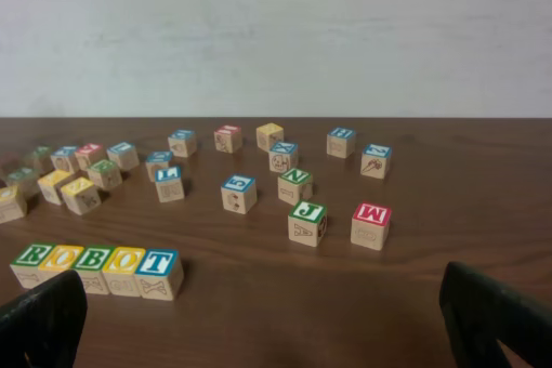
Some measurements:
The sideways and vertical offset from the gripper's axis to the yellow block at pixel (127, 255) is 11.5 cm left and 12.5 cm down.
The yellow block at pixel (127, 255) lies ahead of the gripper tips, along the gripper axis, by 17.8 cm.
